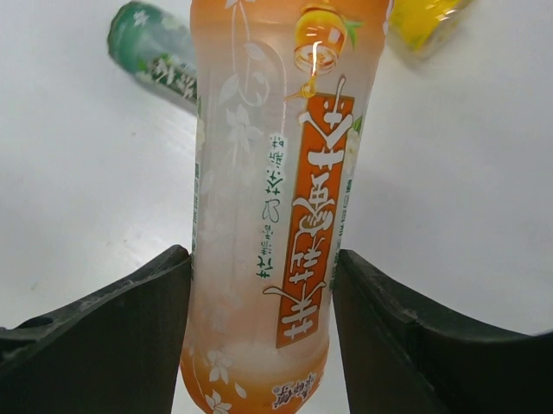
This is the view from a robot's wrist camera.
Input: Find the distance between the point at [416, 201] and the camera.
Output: Roughly 36.9 centimeters.
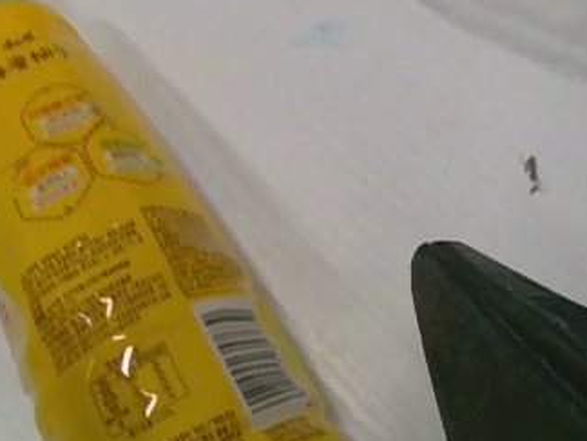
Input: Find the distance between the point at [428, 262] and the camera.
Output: Roughly 14.7 centimeters.
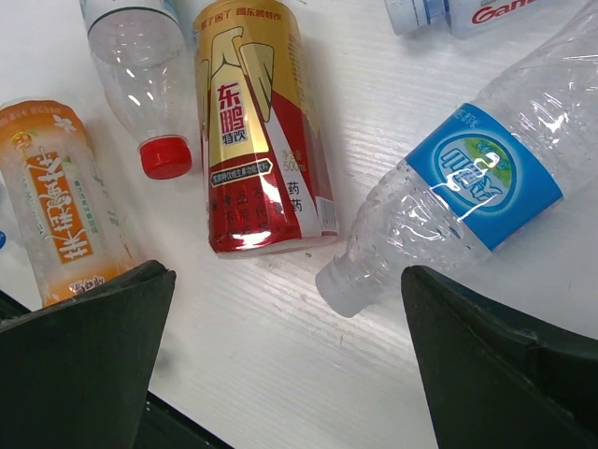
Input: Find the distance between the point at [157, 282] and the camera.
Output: Roughly 13.5 centimeters.
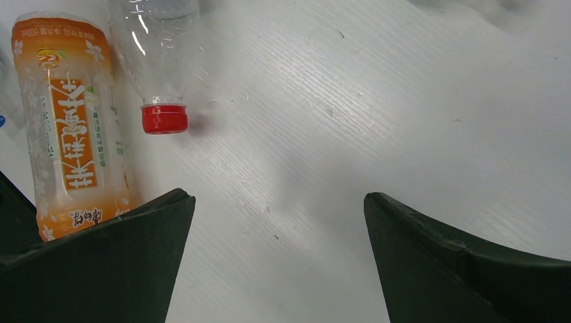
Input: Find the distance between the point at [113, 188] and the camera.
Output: Roughly 23.3 centimeters.
